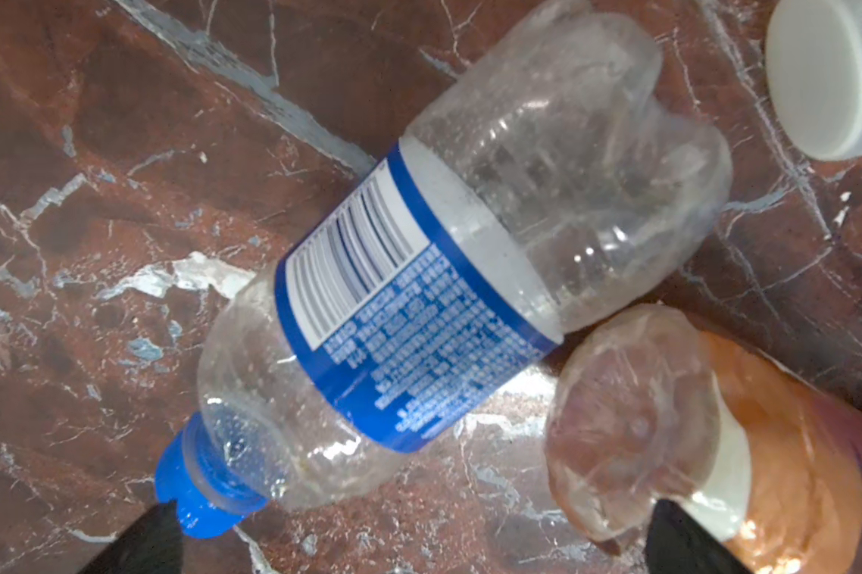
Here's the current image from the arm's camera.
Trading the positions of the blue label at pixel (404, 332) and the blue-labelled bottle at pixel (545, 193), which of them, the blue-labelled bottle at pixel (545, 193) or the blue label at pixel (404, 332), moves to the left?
The blue-labelled bottle.

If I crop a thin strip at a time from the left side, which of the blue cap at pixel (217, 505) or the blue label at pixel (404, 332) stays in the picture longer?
The blue label.

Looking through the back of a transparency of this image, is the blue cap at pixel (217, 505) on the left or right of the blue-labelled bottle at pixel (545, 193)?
Right.

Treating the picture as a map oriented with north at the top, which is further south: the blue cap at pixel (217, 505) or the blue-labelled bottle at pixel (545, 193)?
The blue cap.

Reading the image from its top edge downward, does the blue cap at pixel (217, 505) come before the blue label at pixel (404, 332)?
No.

